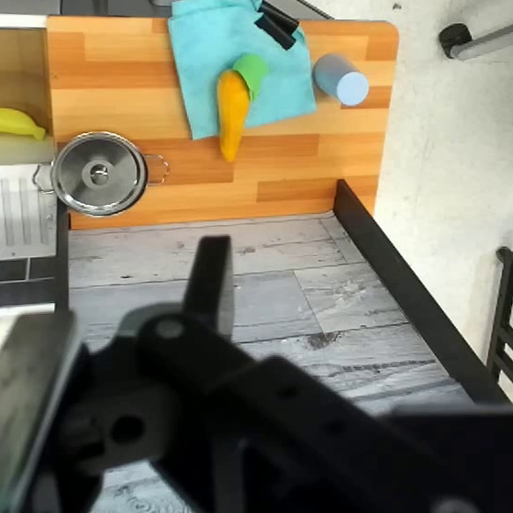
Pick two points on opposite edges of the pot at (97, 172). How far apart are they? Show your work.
True size ≈ 8.9 cm
Edges: (81, 213), (120, 136)
Apparent size = √((120 - 81)² + (213 - 136)²) = 86 px
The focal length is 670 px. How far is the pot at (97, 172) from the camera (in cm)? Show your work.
Depth = focal length · true size / apparent size = 670 · 8.9 / 86 = 69.3 cm
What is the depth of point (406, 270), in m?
0.65
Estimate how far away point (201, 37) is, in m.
0.68
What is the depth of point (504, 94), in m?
1.44
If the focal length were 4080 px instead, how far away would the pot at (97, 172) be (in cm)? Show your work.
Depth = focal length · true size / apparent size = 4080 · 8.9 / 86 = 422.2 cm
